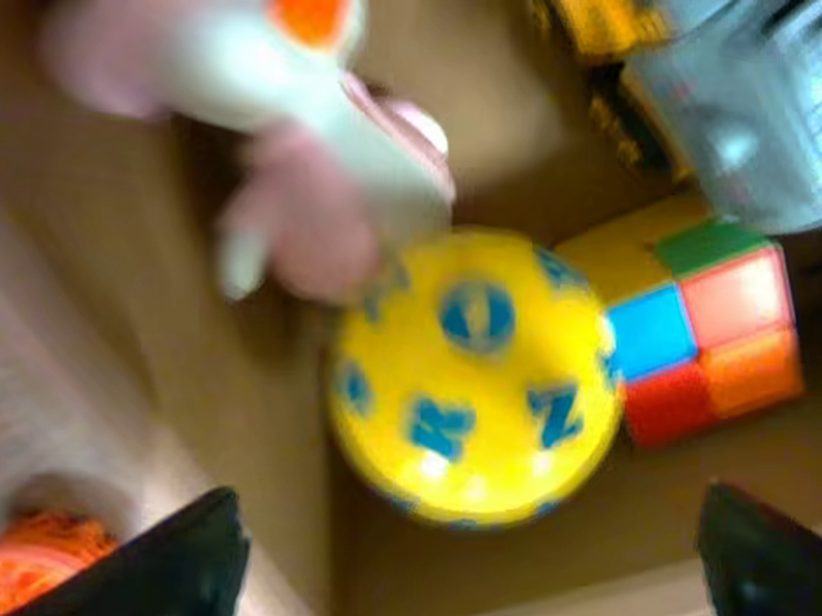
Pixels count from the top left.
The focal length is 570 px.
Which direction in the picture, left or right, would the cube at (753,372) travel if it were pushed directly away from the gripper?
right
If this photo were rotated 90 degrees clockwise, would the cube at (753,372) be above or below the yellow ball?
below
